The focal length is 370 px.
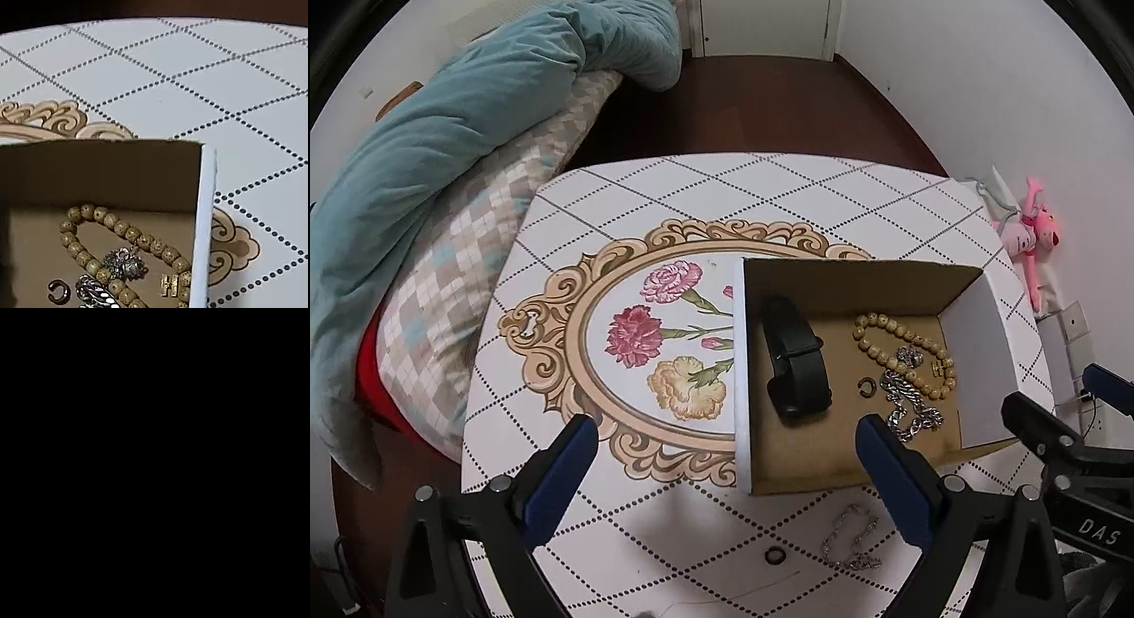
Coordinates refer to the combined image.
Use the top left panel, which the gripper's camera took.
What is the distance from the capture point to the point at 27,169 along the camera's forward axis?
19.8cm

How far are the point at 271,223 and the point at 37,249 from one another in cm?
14.8

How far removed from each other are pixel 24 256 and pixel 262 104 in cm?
19.8

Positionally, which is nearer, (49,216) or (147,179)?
(147,179)

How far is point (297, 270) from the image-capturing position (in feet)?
0.629

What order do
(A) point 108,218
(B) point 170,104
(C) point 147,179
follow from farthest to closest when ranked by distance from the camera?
(B) point 170,104
(A) point 108,218
(C) point 147,179

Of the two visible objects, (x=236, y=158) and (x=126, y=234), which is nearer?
(x=126, y=234)

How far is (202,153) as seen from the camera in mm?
161

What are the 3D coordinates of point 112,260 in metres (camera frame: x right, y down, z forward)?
(-0.025, 0.060, 0.204)

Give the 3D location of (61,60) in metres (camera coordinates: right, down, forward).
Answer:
(-0.086, -0.088, 0.324)

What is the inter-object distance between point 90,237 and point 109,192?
1.28 inches

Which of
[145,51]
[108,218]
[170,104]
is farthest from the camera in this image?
[145,51]

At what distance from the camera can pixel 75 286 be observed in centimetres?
20.2

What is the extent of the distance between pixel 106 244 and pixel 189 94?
131 mm

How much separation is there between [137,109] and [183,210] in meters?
0.095

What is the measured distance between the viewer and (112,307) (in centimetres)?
19.1

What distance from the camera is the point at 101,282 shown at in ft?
0.646

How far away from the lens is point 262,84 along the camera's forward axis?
0.278 meters

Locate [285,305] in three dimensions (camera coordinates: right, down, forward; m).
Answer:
(0.073, 0.084, 0.181)

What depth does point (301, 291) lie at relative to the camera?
0.184 meters

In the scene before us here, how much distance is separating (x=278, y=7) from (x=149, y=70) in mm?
979

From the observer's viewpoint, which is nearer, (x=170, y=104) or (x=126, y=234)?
(x=126, y=234)

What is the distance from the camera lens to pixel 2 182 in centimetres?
21.2
